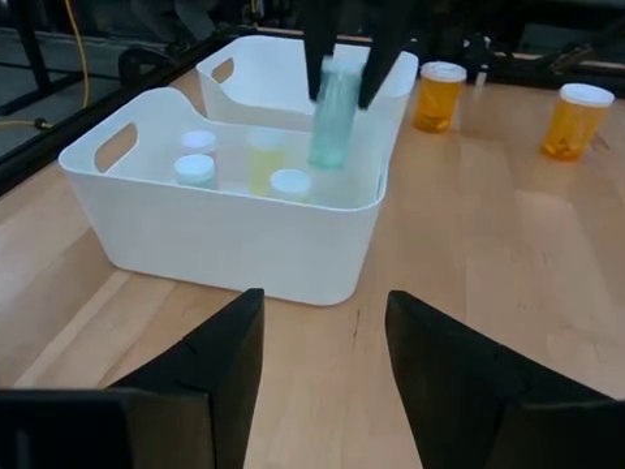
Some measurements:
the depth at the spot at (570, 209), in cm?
37.7 cm
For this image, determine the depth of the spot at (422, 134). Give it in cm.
47.8 cm
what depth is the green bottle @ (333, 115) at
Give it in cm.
25.2 cm
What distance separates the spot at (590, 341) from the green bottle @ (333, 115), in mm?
206 mm
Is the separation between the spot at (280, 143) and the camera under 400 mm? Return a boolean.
true
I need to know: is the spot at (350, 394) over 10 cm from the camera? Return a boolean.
true
